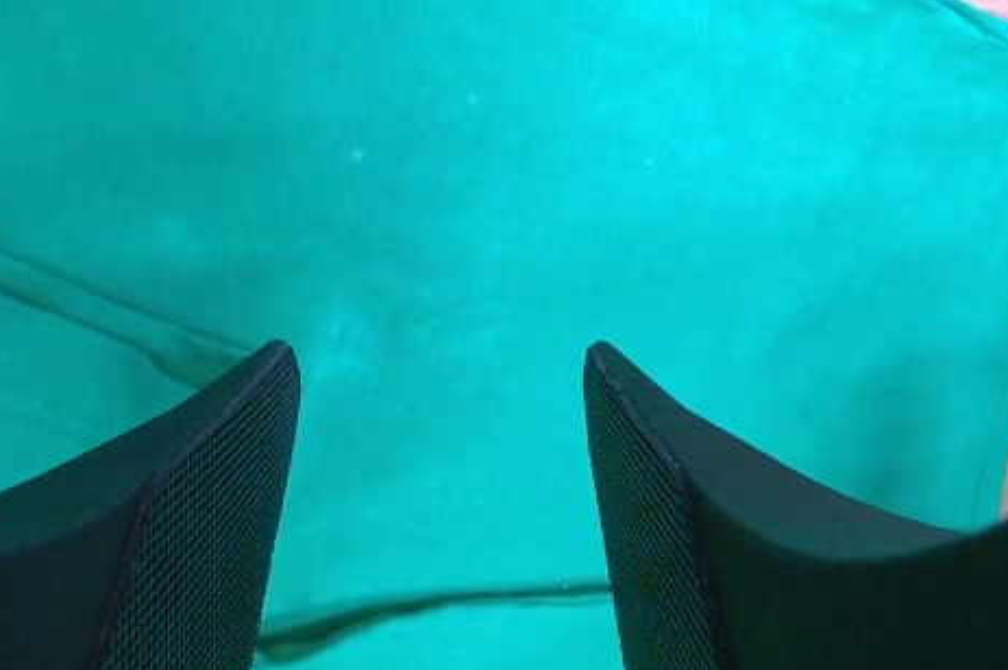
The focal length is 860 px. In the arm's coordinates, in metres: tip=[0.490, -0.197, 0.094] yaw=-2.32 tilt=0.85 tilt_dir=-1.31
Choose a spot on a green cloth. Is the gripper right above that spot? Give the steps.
Green cloth: pixel (197, 42)
Spot straight below the gripper: (297, 287)
Error right in the image ≈ -0.021 m
Error up in the image ≈ 0.058 m
Image right, in the arm's axes = (cos(yaw), sin(yaw)) = (cos(-2.32), sin(-2.32)) = (-0.681, -0.732)
Image up, in the arm's axes = (-sin(yaw), cos(yaw)) = (0.732, -0.681)
Move = error right × image right + error up × image up = -0.021 × (-0.681, -0.732) + 0.058 × (0.732, -0.681) = (0.057, -0.024) m
Goal = tip + move = (0.490, -0.197) + (0.057, -0.024) = (0.547, -0.221) m
Distance to move = √(0.057² + (-0.024)²) = 0.062 m
Lined up (within 0.02 m)? 0.062 ≥ 0.02, so no
